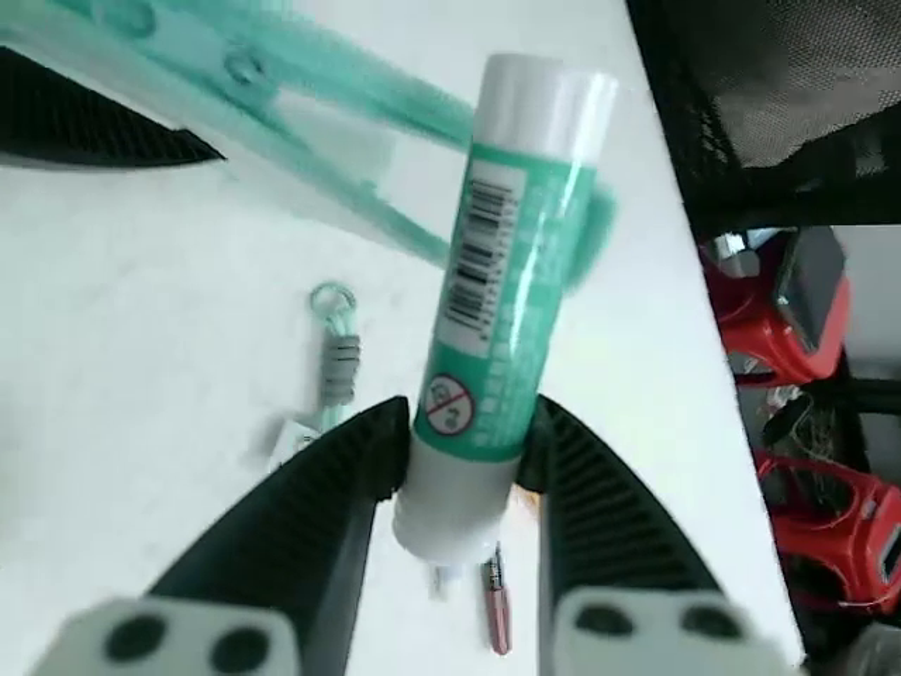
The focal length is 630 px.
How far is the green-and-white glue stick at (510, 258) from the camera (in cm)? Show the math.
Actual size: about 9.9 cm
Edges: (441, 564), (555, 61)
Apparent size = sqrt((555 - 441)^2 + (564 - 61)^2) = 516 px
Depth = focal length * actual size / apparent size = 630 * 9.9 / 516 = 12.1 cm
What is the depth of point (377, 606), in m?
0.382
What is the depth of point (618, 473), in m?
0.112
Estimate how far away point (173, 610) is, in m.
0.076
